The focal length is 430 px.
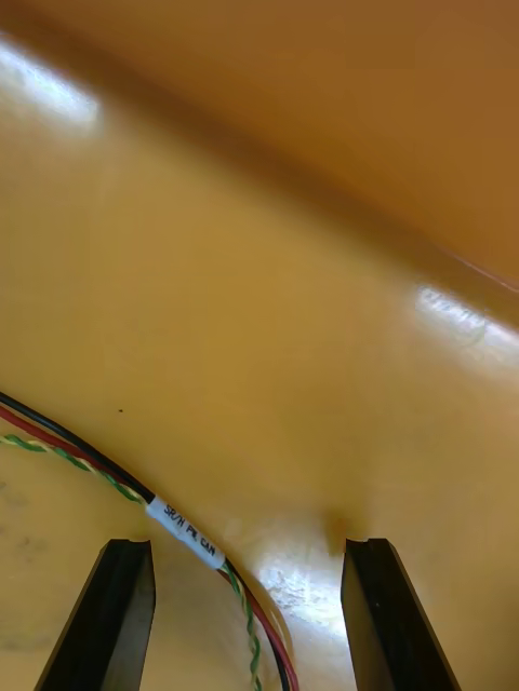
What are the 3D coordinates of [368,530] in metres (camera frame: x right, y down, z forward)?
(0.031, 0.048, 0.111)

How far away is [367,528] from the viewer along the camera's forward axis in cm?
11.0

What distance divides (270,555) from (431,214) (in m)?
0.092

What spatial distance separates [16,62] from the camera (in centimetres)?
8.2

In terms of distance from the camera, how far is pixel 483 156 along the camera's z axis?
3.49 inches

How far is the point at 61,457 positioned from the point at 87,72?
8.4 centimetres

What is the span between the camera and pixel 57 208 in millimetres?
88

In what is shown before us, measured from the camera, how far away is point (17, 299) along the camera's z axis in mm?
93

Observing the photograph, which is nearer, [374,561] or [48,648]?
[374,561]

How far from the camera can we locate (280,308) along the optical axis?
0.095 metres

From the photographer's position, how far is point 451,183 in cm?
9.0

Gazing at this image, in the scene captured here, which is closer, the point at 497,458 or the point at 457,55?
the point at 457,55

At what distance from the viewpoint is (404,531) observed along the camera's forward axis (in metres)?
0.111

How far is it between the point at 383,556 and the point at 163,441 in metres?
0.057

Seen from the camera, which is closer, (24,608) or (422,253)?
(422,253)

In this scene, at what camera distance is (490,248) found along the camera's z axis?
0.305 ft

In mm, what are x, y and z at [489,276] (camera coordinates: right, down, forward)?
(53, -15, 94)

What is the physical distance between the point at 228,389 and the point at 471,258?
0.062 metres

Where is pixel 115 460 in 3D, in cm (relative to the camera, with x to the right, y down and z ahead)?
(-3.3, 2.8, 10.3)

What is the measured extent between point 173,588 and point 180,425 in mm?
48

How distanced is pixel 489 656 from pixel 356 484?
0.237 feet
